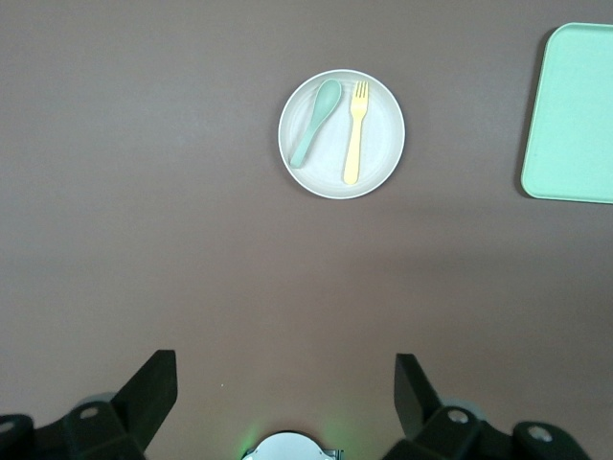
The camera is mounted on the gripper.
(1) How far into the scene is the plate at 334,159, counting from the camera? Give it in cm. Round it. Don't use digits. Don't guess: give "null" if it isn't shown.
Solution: sixty-two centimetres
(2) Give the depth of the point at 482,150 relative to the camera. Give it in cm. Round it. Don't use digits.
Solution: sixty-one centimetres
